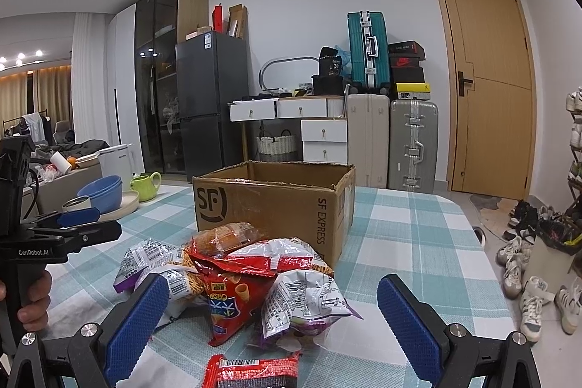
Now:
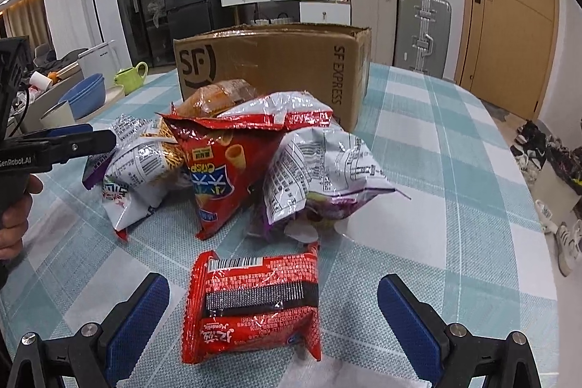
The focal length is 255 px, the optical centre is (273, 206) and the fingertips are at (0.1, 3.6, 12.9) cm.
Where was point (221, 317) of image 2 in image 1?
out of view
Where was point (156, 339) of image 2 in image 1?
out of view
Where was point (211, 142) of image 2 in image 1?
[226, 279]
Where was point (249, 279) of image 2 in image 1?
[249, 373]
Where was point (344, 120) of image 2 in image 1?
[327, 255]
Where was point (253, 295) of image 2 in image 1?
[251, 383]
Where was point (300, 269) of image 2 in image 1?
[284, 368]
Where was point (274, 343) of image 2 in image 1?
out of view
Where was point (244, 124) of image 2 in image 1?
[249, 270]
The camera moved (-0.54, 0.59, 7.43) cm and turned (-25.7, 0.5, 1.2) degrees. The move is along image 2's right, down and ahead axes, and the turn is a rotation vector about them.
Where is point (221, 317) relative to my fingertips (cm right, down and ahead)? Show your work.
In image 1: out of view, so can't triangulate
Depth ~ 12.5 cm
Right of the camera ~ -2.8 cm
Down from the camera ~ 5.9 cm
From the fingertips = (right, down, depth) - fingertips = (-2.8, 5.9, 12.5) - (0.1, 3.6, 12.9) = (-2.9, 2.3, -0.4) cm
Between the fingers? no
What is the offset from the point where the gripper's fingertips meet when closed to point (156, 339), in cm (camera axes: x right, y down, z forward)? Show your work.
In image 1: out of view, so can't triangulate
Depth ~ 14.3 cm
Right of the camera ~ -7.9 cm
Down from the camera ~ 9.0 cm
From the fingertips = (right, down, depth) - fingertips = (-7.9, 9.0, 14.3) - (0.1, 3.6, 12.9) = (-8.0, 5.4, 1.4) cm
Between the fingers? no
